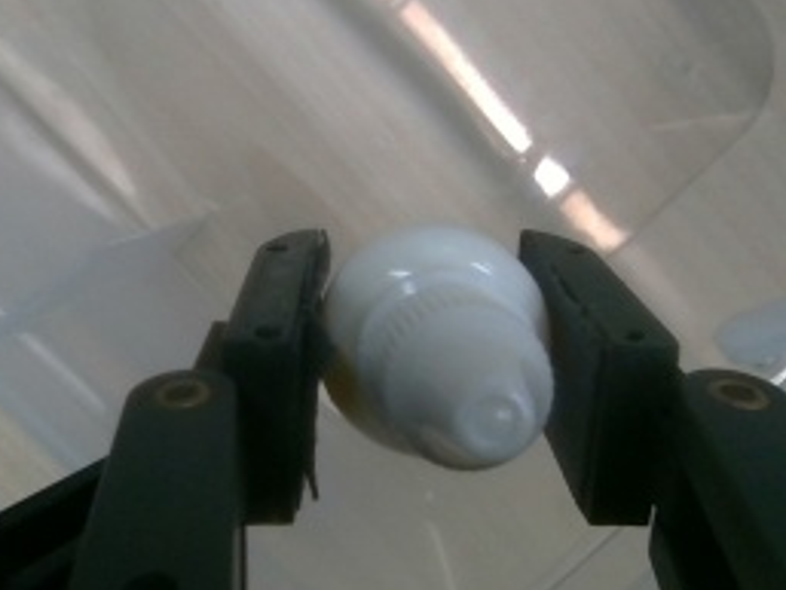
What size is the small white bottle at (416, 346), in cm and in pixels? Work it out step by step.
Actual size ≈ 2.7 cm
Endpoints: (331, 346), (548, 346)
Apparent size = 548 - 331 = 217 px
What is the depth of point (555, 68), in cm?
19.7
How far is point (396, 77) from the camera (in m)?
0.196
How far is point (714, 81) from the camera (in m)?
0.198
